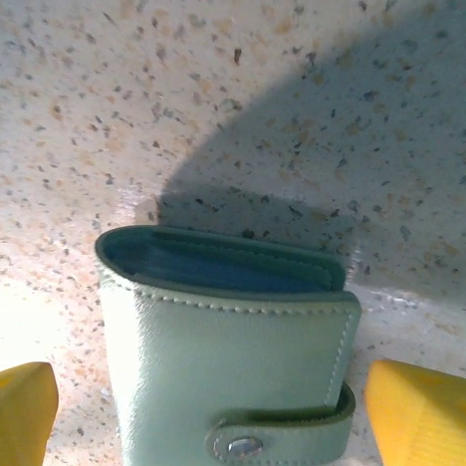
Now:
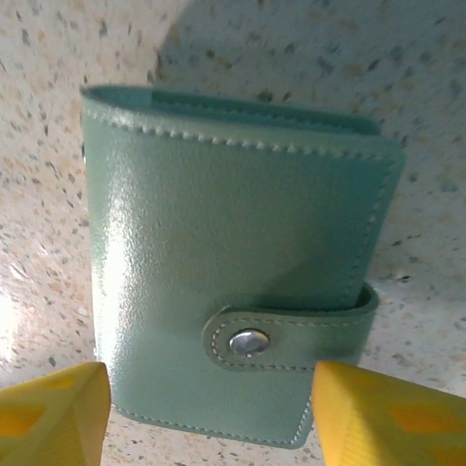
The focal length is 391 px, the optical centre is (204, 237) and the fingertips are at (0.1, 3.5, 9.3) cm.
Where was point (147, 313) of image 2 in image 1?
[155, 424]
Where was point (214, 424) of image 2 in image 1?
out of view
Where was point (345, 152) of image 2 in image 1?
[307, 311]
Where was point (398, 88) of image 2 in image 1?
[358, 230]
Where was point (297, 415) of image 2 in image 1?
out of view
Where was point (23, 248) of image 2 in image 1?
[51, 341]
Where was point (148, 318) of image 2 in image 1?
[156, 427]
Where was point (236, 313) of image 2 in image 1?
[232, 427]
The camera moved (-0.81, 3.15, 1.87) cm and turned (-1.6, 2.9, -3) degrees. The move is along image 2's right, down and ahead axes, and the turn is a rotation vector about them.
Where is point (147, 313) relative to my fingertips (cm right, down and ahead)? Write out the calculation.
Same point in image 1: (155, 424)
Lens distortion: small
Corrected for the turn = (155, 424) rotated by (1.6, -2.9, 3) degrees = (126, 409)
Disparity in y = 409 − 313 = 96 px
Pixels from centre = 409 − 237 = 172 px
Depth = (focal length × move down − pixels from centre × move ahead) ÷ disparity = (391 × 3.15 − 172 × 1.87) ÷ 96 = (1231.65 − 321.64) ÷ 96 = 910.01 ÷ 96 = 9.5 cm
Right of the camera = (x − centre x) × depth ÷ focal length = (147 − 204) × 9.5 ÷ 391 = -1.4 cm
Down from the camera = (y − centre y) × depth ÷ focal length = (313 − 237) × 9.5 ÷ 391 = 1.8 cm
From the fingertips = (right, down, depth) − fingertips = (-1.4, 1.8, 9.5) − (0.1, 3.5, 9.3) = (-1.5, -1.7, 0.2) cm
Would the fingertips close on that exact spot? maybe
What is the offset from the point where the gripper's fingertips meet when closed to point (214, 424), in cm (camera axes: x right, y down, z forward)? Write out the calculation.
Same point in image 1: out of view, so can't triangulate
Depth ≈ 12.0 cm
Right of the camera = (x − centre x) × depth ÷ focal length = (214 − 204) × 12.0 ÷ 391 = 0.3 cm
Down from the camera = (y − centre y) × depth ÷ focal length = (424 − 237) × 12.0 ÷ 391 = 5.7 cm
From the fingertips = (right, down, depth) − fingertips = (0.3, 5.7, 12.0) − (0.1, 3.5, 9.3) = (0.2, 2.2, 2.7) cm
Would the fingertips close on that exact spot? no
